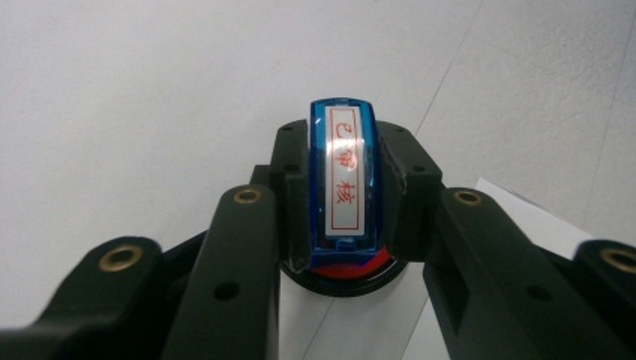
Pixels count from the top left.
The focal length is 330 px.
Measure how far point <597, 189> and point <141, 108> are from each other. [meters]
0.239m
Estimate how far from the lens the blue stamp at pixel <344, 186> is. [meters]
0.100m
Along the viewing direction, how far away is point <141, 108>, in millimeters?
170mm
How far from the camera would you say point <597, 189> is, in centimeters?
16.5cm
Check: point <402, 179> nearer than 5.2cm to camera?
Nope
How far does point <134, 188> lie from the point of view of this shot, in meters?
0.153m
